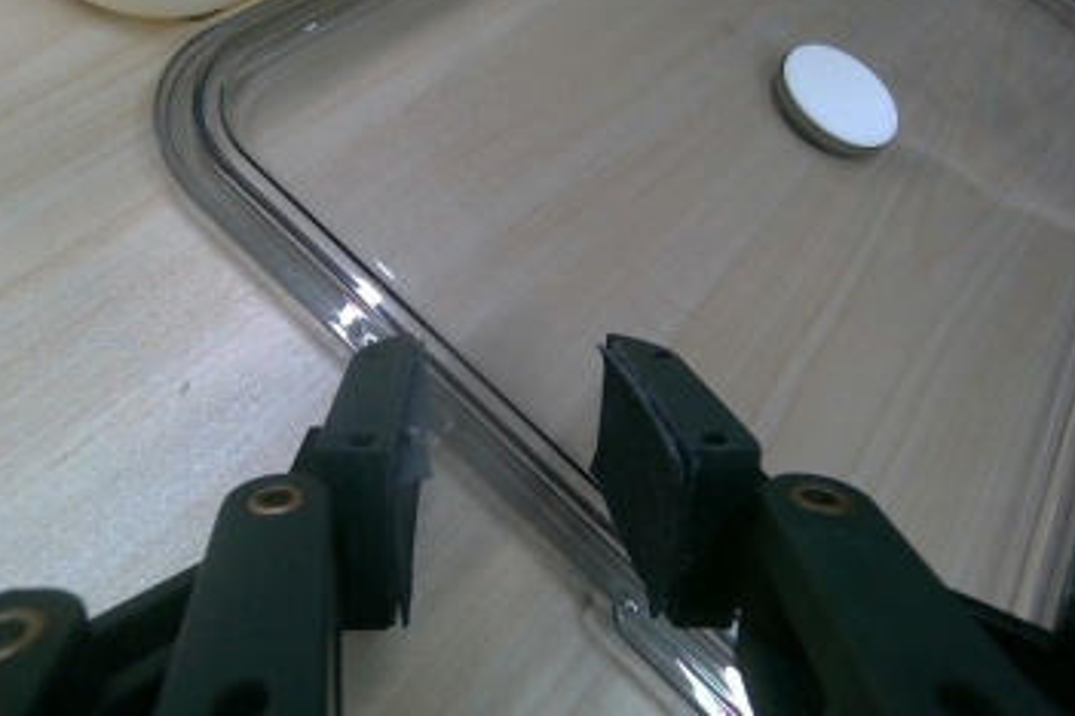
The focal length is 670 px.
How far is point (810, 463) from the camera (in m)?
0.133
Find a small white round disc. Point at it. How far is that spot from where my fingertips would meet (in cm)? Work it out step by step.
Where the fingertips would meet: pixel (507, 387), depth ≈ 11.2 cm
Small white round disc: pixel (840, 96), depth ≈ 17.7 cm
Ahead = object depth - fingertip depth = 17.7 - 11.2 = 6.5 cm
Right of the fingertips ≈ 9.6 cm
Down from the fingertips ≈ -7.4 cm
Straight-line distance = √(ahead² + right² + down²) = √(6.5² + 9.6² + (-7.4)²) = 13.8 cm
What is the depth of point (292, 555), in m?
0.060
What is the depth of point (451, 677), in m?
0.100
